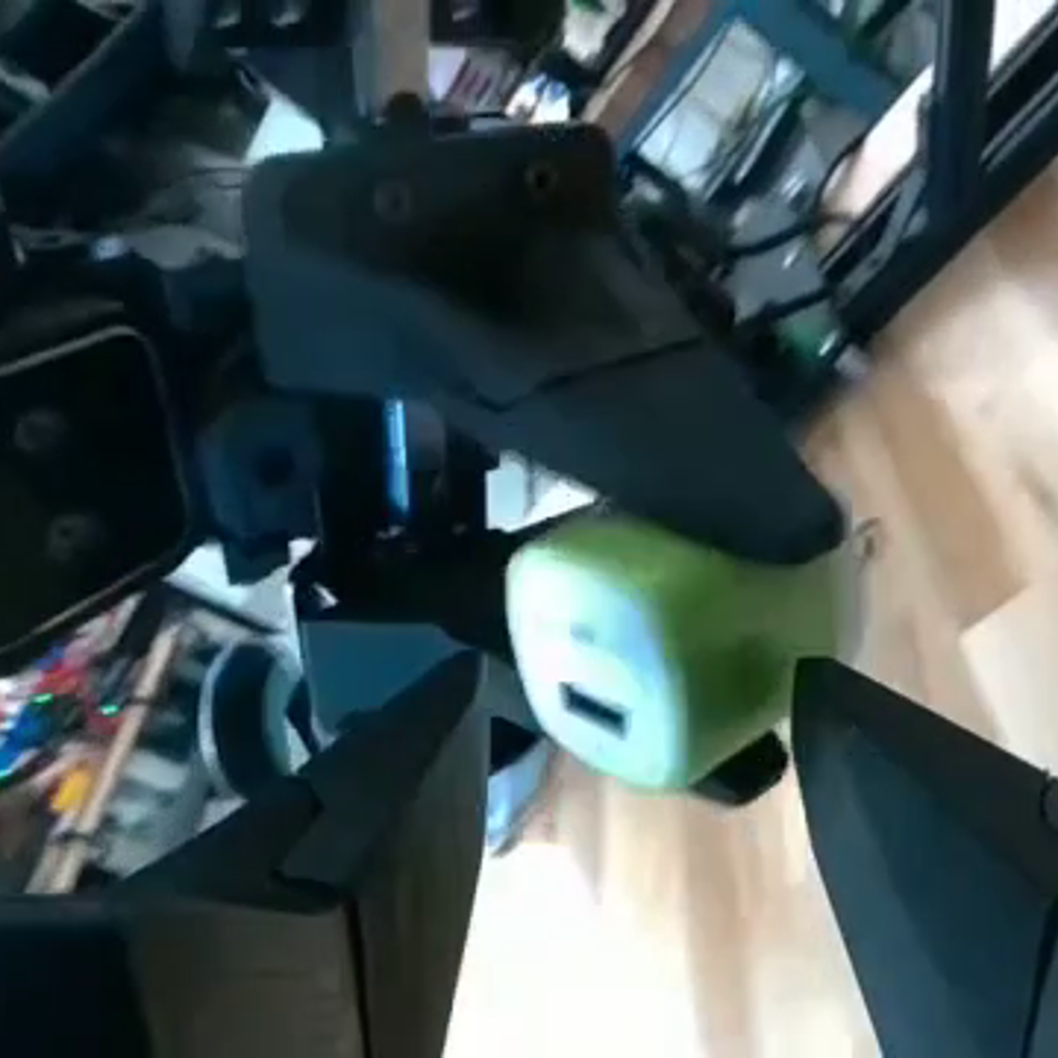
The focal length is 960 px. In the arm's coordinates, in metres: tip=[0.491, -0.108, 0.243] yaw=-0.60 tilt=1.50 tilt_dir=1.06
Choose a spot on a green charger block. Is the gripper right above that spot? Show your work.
Green charger block: pixel (659, 653)
Spot straight below the gripper: (663, 702)
Gap right in the image ~ 0.006 m
Gap up in the image ~ -0.001 m
Image right, in the arm's axes = (cos(yaw), sin(yaw)) = (cos(-0.60), sin(-0.60)) = (0.825, -0.565)
Image up, in the arm's axes = (-sin(yaw), cos(yaw)) = (0.565, 0.825)
Move = gap right * image right + gap up * image up = 0.006 * (0.825, -0.565) + (-0.001) * (0.565, 0.825) = (0.004, -0.004) m
Target = tip + move = (0.491, -0.108) + (0.004, -0.004) = (0.495, -0.112) m
Distance to move = sqrt(0.004**2 + (-0.004)**2) = 0.006 m
Lined up (within 0.02 m)? 0.006 < 0.02, so yes
